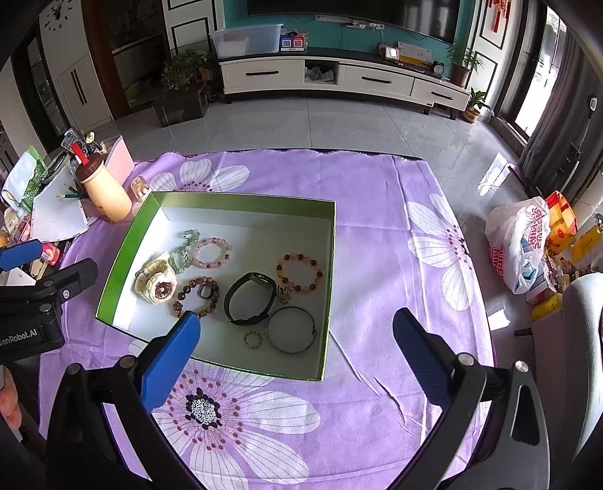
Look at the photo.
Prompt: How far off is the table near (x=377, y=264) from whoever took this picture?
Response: 31.5 cm

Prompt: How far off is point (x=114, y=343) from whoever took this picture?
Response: 23.9 cm

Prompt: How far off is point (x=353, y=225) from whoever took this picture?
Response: 35.1 cm

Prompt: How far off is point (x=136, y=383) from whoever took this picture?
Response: 5.5 cm

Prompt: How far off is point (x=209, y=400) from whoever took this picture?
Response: 21.7 cm

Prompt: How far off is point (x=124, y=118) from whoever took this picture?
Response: 165.9 cm

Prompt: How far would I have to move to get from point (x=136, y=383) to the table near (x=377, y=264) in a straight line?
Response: 31.0 cm

